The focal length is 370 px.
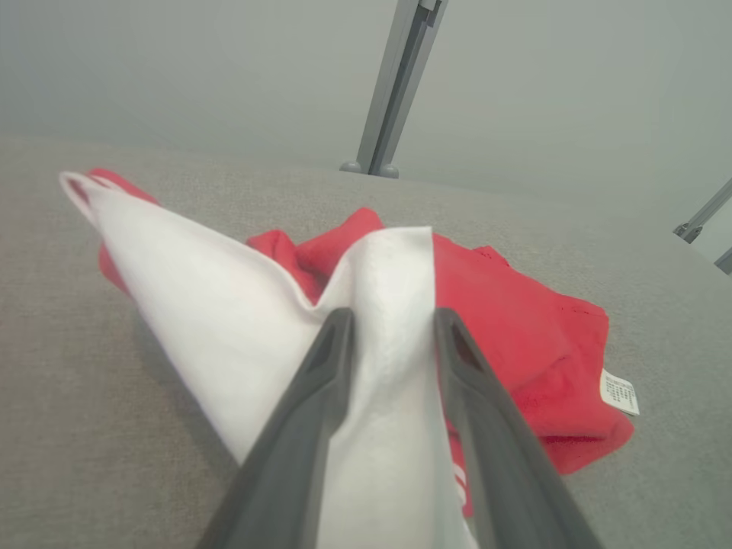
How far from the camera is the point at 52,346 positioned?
0.161 m

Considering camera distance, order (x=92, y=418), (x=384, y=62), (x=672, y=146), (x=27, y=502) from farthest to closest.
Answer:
(x=672, y=146) → (x=384, y=62) → (x=92, y=418) → (x=27, y=502)

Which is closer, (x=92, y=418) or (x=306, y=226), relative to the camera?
(x=92, y=418)

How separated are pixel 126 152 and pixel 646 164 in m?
0.963

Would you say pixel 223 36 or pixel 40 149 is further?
pixel 223 36

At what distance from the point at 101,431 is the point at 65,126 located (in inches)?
20.51

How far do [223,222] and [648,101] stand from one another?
829 mm

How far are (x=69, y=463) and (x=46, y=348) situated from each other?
0.053m

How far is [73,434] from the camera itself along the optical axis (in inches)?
5.46

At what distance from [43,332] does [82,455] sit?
0.202ft

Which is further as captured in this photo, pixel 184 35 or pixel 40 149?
pixel 184 35

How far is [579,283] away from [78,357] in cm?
35.9

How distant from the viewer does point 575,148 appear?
0.720 metres

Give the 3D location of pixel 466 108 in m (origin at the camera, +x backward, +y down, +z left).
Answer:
(-0.623, -0.279, -0.169)

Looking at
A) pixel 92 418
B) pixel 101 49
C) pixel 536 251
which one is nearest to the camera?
pixel 92 418

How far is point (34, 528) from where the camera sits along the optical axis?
0.382ft

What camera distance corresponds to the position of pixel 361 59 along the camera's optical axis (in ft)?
1.750

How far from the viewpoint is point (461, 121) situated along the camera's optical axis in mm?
638

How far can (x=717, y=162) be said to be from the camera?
32.35 inches

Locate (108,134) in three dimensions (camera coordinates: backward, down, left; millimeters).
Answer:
(-521, -185, 339)

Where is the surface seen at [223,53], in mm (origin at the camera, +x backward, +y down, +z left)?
(-490, -277, 178)

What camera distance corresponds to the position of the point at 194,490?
0.136m

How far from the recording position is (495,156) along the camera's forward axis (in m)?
0.698
